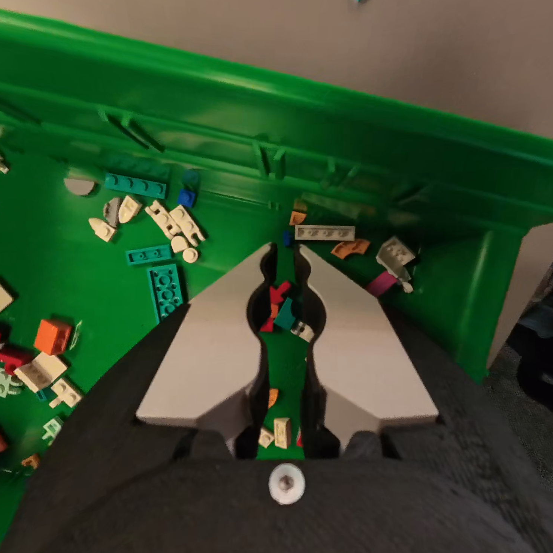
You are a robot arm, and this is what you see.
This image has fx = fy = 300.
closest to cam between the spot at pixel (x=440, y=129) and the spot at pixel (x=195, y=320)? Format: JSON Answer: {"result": "spot at pixel (x=440, y=129)"}
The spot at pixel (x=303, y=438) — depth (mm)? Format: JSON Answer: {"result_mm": 175}
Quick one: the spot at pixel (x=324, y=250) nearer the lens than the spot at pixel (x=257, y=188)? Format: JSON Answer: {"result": false}
